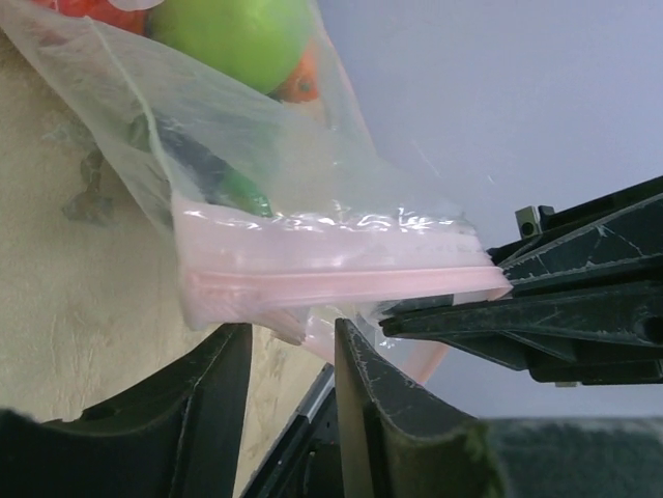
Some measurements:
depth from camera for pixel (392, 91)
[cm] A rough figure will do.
Approximately 56 cm.
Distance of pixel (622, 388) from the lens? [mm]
Maybe 579 mm.
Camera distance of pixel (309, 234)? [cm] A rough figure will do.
13 cm, roughly.
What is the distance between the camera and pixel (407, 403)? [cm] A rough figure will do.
Somewhere near 8 cm.
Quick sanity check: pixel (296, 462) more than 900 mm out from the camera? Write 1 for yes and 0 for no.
0
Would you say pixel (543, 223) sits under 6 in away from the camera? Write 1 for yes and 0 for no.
0
